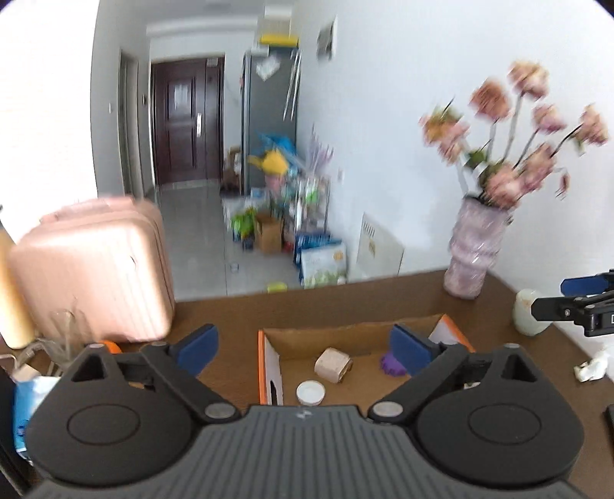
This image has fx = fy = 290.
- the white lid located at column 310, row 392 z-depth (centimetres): 38
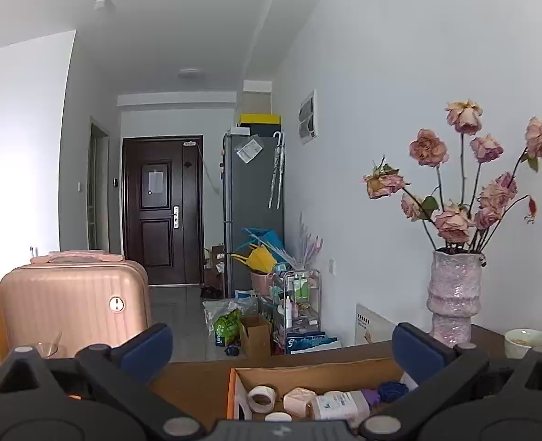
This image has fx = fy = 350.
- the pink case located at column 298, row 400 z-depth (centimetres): 49
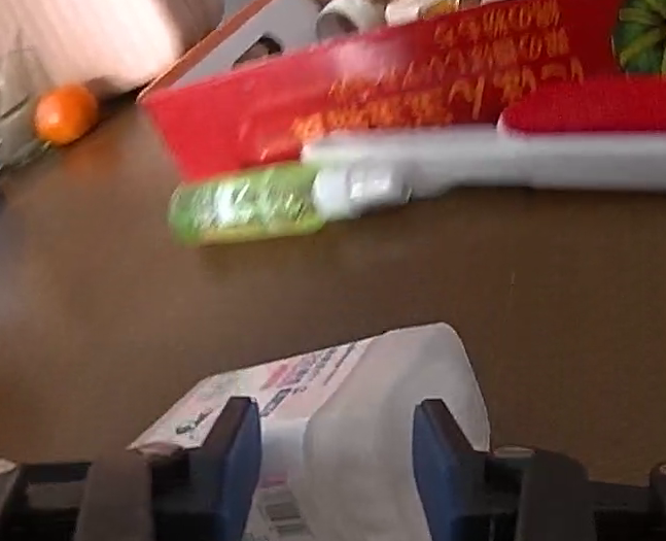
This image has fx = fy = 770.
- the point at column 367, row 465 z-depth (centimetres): 13
